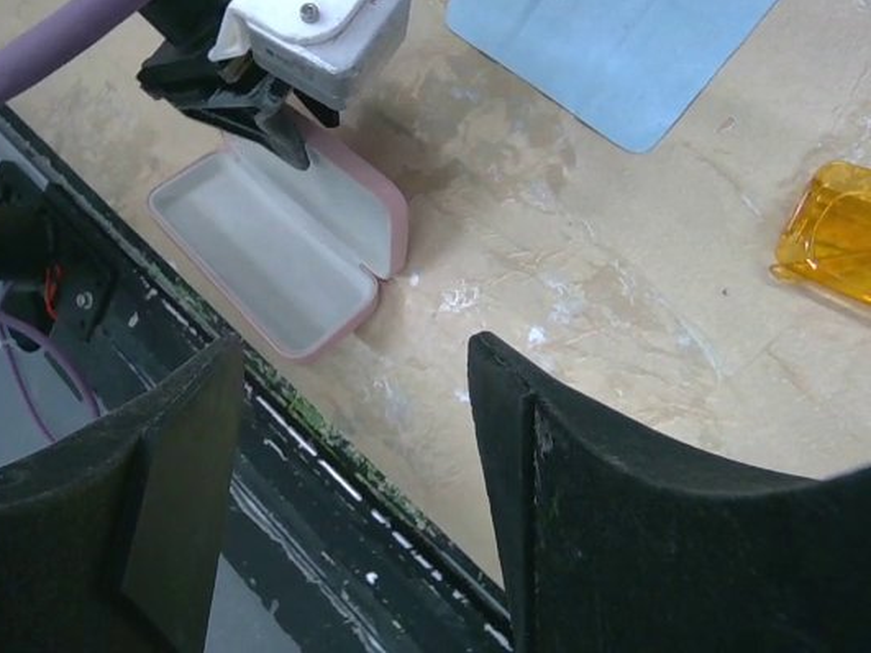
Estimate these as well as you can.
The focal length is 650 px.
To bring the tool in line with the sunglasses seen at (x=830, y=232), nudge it right.
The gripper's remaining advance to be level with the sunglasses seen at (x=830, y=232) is 0.08 m.
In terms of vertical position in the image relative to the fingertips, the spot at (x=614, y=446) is further down.
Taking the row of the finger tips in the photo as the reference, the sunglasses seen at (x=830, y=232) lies above it.
